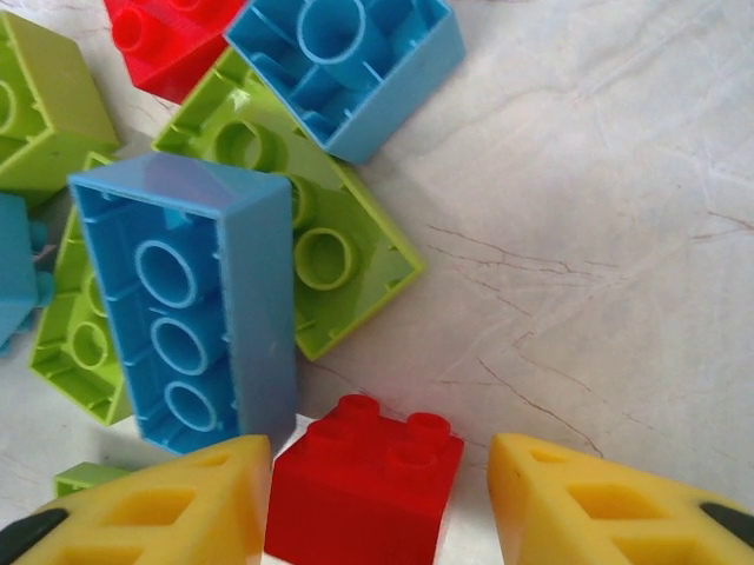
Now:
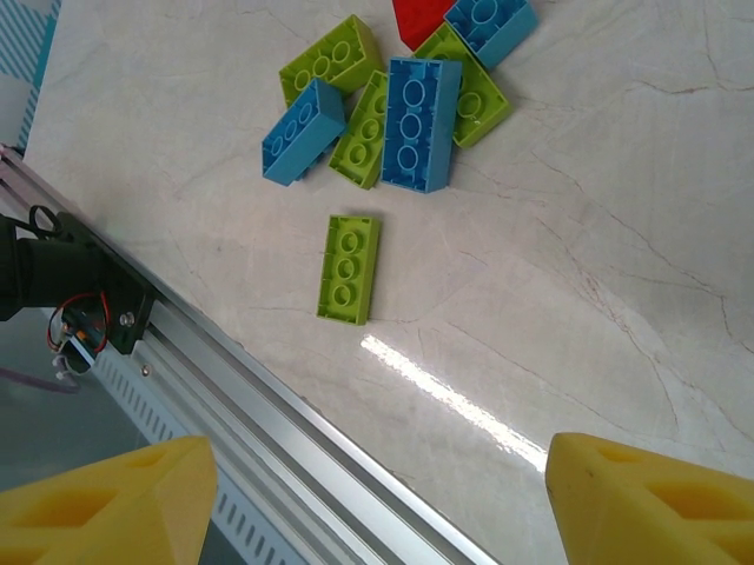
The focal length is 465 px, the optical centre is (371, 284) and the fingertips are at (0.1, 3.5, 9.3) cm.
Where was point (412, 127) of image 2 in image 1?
[183, 351]
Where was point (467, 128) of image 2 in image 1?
[328, 317]
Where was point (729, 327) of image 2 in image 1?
out of view
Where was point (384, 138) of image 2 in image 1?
[122, 359]
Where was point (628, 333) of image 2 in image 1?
out of view
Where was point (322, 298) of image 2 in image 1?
out of view
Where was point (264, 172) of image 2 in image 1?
out of view
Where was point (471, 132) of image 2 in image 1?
[341, 331]
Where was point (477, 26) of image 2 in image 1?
[319, 65]
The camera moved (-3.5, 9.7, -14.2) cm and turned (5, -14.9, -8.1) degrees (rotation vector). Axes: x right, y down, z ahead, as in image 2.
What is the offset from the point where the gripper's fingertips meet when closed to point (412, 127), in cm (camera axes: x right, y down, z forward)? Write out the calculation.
Match in image 1: (183, 351)
Lens distortion: small
With the camera's turn undone = (183, 351) rotated by (-5, 14.9, 8.1) degrees = (301, 369)
Shift in y = 369 - 127 = 242 px
Pixels from centre = 369 - 284 = 85 px
Depth = (focal length * move down - pixels from centre * move ahead) / shift = (465 * 9.7 - 85 * (-14.2)) / 242 = (4510.5 - (-1207)) / 242 = 5717.5 / 242 = 23.6 cm
Right of the camera = (x - centre x) * depth / focal length = (412 - 371) * 23.6 / 465 = 2.1 cm
Down from the camera = (y - centre y) * depth / focal length = (127 - 284) * 23.6 / 465 = -8.0 cm
Offset = (right, down, depth) - fingertips = (2.1, -8.0, 23.6) - (0.1, 3.5, 9.3) = (2.0, -11.5, 14.3) cm
Between the fingers? no
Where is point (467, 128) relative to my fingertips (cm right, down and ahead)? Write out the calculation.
Match in image 1: (328, 317)
Lens distortion: small
With the camera's turn undone = (328, 317) rotated by (-5, 14.9, 8.1) degrees = (442, 361)
Shift in y = 361 - 128 = 233 px
Pixels from centre = 361 - 284 = 77 px
Depth = (focal length * move down - pixels from centre * move ahead) / shift = (465 * 9.7 - 77 * (-14.2)) / 233 = (4510.5 - (-1093.4)) / 233 = 5603.9 / 233 = 24.1 cm
Right of the camera = (x - centre x) * depth / focal length = (467 - 371) * 24.1 / 465 = 5.0 cm
Down from the camera = (y - centre y) * depth / focal length = (128 - 284) * 24.1 / 465 = -8.1 cm
Offset = (right, down, depth) - fingertips = (5.0, -8.1, 24.1) - (0.1, 3.5, 9.3) = (4.9, -11.6, 14.8) cm
Between the fingers? no
